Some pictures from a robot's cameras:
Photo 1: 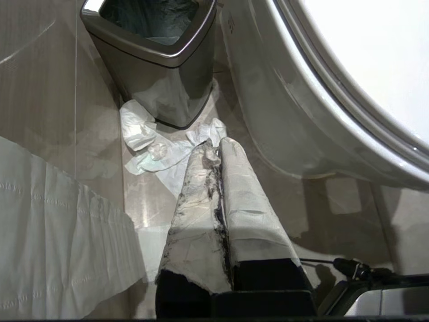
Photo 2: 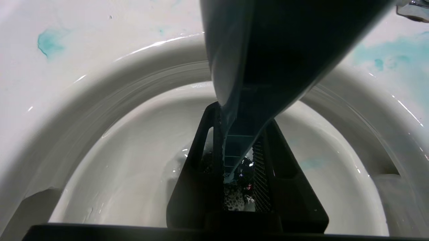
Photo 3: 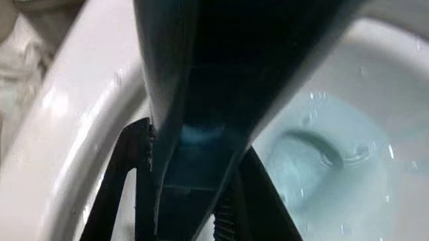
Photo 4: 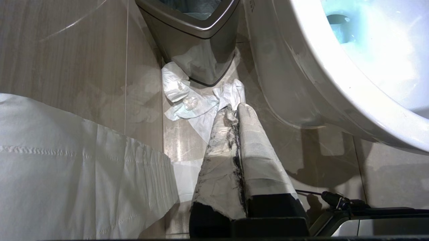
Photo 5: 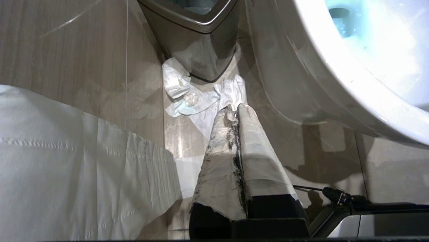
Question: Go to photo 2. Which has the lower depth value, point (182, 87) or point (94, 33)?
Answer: Point (94, 33) is in front.

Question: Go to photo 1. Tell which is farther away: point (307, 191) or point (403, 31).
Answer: The farther one is point (307, 191).

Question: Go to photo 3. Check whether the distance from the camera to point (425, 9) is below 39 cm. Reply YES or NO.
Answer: YES.

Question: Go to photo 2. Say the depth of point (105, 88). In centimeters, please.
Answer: Close to 13.3 cm.

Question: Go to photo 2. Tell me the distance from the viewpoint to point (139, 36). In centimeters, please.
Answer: It's about 11.7 cm away.

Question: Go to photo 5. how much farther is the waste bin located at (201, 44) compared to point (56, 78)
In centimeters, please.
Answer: About 26.5 cm further away.

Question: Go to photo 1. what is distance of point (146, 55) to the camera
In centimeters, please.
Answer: About 49.4 cm.

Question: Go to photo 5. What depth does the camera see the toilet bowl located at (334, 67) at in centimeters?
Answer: 29.3 cm from the camera.

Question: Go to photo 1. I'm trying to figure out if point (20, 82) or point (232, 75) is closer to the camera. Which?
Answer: That would be point (20, 82).

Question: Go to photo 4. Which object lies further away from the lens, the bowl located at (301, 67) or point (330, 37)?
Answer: That's the bowl located at (301, 67).

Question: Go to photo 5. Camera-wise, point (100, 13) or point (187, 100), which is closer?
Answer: point (100, 13)

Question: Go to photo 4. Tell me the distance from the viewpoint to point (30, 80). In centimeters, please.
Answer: Its depth is about 21.2 cm.

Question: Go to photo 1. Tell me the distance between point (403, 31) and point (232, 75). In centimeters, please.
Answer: They're about 51.9 cm apart.

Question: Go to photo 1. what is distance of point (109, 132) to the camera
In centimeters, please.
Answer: 64.1 cm from the camera.

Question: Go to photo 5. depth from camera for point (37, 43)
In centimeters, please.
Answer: 22.3 cm from the camera.

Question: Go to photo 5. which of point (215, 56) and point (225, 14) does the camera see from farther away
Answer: Farther: point (215, 56)

